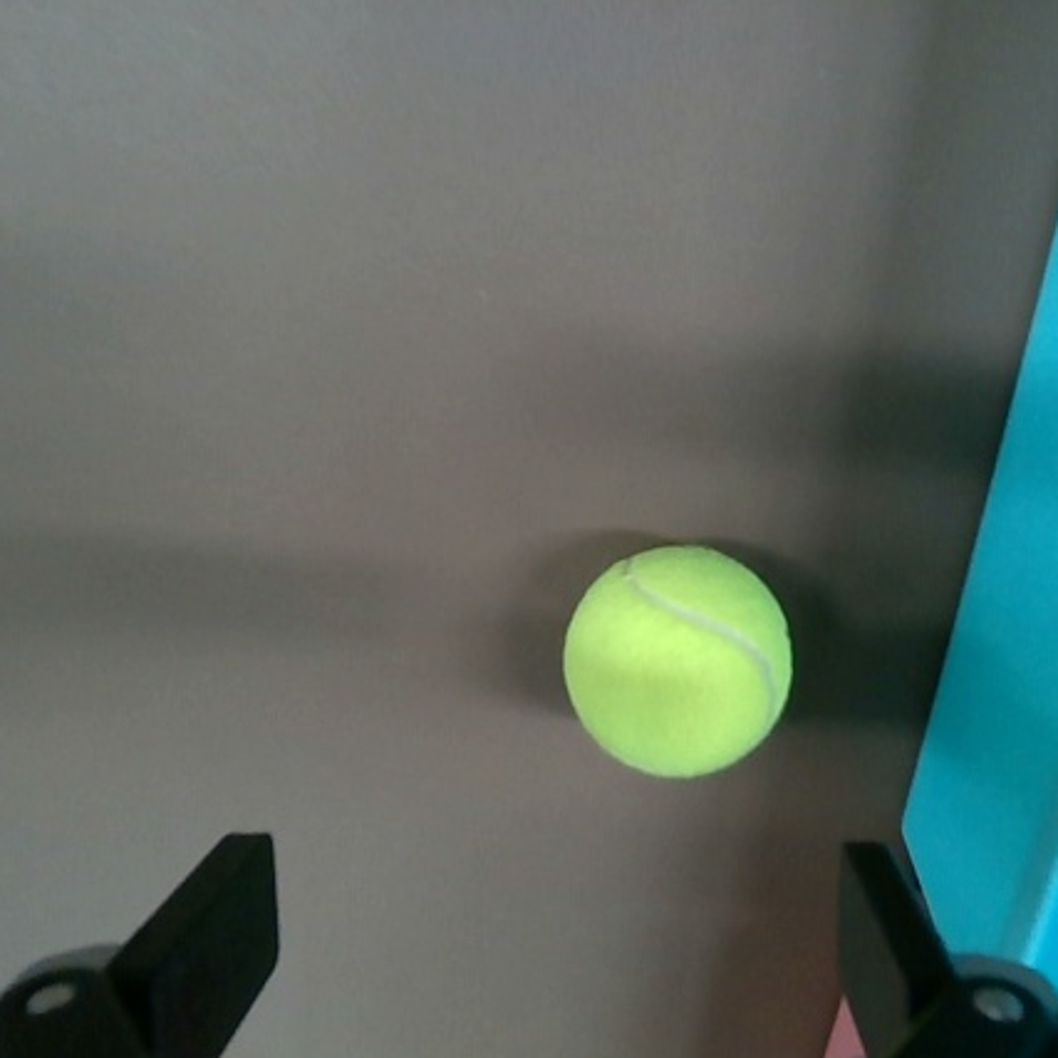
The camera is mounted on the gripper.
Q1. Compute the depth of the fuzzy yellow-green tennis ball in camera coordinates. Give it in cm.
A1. 25.8 cm from the camera.

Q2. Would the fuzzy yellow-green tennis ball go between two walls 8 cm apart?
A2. yes

